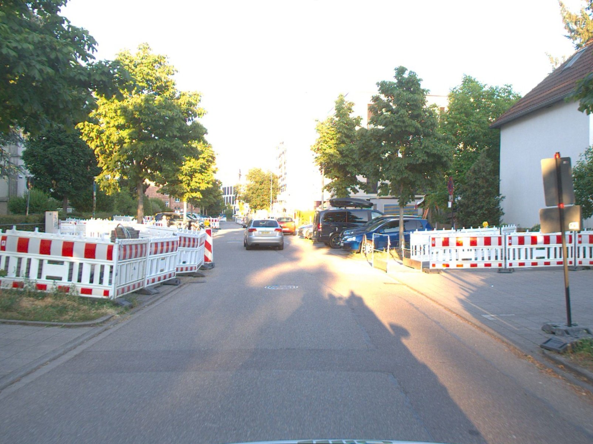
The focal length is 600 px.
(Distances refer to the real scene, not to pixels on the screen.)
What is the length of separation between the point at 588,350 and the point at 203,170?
3906 centimetres

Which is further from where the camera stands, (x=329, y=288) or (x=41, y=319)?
(x=329, y=288)

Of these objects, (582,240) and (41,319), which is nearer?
(41,319)

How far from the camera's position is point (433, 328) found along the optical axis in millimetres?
8589

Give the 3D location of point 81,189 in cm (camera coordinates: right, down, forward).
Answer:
(-1480, -211, 4168)

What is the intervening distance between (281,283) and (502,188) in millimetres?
18954

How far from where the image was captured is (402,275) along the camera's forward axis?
1669cm

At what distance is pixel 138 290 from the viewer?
12.2 m

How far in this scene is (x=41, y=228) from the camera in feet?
88.2

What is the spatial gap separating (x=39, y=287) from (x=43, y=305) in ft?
2.28

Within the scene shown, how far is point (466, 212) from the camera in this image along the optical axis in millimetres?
28276

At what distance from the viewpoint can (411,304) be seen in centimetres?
1123

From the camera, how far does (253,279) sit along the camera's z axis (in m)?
15.2

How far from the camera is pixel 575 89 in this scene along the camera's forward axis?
870cm

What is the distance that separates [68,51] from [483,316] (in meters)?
7.48

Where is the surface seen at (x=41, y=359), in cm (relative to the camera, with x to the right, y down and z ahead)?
(-282, 145, 672)

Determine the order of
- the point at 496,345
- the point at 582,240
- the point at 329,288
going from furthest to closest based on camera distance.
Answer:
1. the point at 582,240
2. the point at 329,288
3. the point at 496,345

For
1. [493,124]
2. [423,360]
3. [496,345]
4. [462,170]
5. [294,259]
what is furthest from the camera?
[462,170]

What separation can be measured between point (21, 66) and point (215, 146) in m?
38.4

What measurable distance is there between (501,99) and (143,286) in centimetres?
2507

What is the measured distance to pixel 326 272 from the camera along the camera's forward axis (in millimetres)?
17176

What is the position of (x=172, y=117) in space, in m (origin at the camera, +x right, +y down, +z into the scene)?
(-4.25, -3.43, 20.69)

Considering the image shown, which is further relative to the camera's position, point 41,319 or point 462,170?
point 462,170
